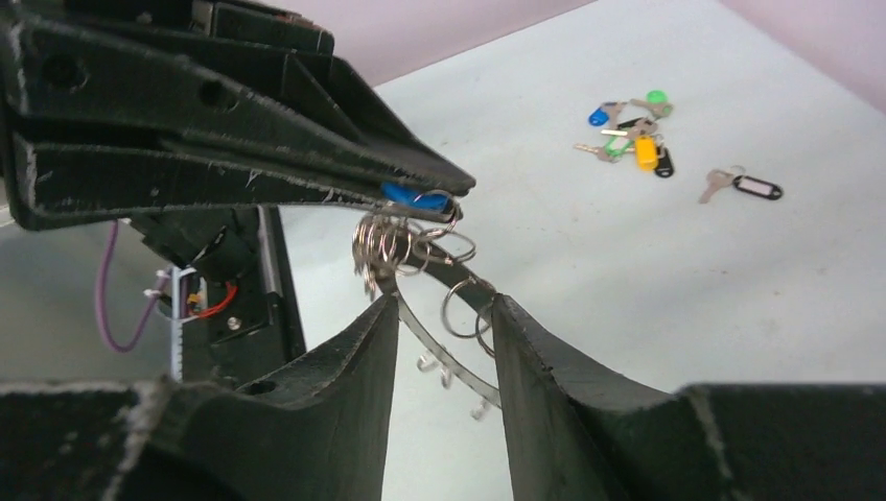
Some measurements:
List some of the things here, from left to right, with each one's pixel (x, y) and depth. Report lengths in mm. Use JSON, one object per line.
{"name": "green key tag", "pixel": [616, 146], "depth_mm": 547}
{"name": "yellow key tag", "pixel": [646, 149], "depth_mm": 531}
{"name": "green key tag", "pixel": [657, 96], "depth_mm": 579}
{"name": "silver key", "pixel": [661, 110], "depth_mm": 566}
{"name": "black key tag", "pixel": [665, 169], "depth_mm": 520}
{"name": "silver key", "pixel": [718, 180], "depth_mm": 502}
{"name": "black key tag", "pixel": [750, 185], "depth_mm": 489}

